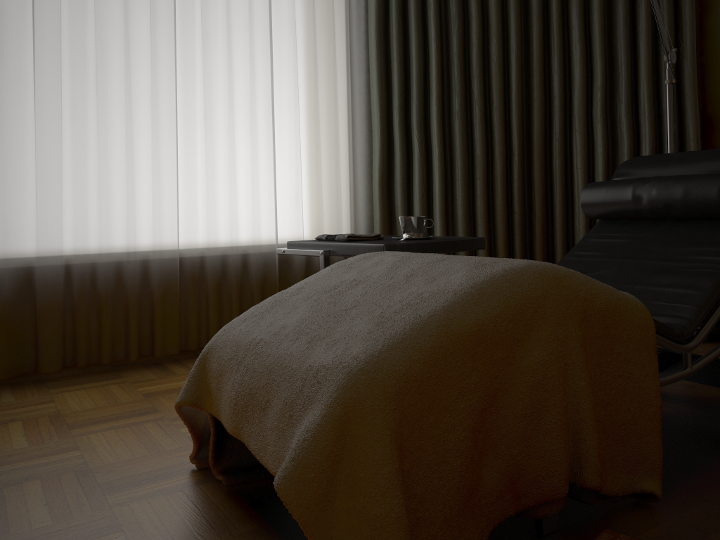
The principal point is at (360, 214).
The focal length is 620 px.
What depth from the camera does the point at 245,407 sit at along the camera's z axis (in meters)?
1.18

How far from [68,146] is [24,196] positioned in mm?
252

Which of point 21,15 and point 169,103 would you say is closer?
point 21,15

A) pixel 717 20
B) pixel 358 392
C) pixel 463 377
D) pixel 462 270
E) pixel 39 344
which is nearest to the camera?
pixel 358 392

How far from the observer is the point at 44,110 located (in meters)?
2.36

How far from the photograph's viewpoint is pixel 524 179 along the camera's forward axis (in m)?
3.06

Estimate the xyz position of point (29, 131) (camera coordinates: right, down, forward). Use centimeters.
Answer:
(-126, -31, 238)

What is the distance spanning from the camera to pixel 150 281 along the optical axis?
260cm

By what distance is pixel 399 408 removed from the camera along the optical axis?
38.8 inches

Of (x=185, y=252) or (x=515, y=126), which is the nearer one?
(x=185, y=252)

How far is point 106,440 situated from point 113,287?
90 centimetres

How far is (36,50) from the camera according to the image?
2356 millimetres

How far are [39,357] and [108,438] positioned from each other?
0.79 m

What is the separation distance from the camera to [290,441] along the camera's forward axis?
3.32ft

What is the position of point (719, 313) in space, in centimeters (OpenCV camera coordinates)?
(90, 25, 156)

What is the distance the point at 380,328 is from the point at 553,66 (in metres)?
2.27

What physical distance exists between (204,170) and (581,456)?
2.02 metres

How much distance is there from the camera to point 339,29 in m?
3.13

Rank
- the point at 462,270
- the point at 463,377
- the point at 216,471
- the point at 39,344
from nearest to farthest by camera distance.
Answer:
the point at 463,377 → the point at 462,270 → the point at 216,471 → the point at 39,344

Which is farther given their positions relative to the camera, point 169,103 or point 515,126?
point 515,126

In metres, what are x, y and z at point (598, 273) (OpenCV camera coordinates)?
(0.73, 0.18, 1.90)

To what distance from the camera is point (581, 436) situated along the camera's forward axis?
1.17 m

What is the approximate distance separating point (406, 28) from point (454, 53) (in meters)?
0.30
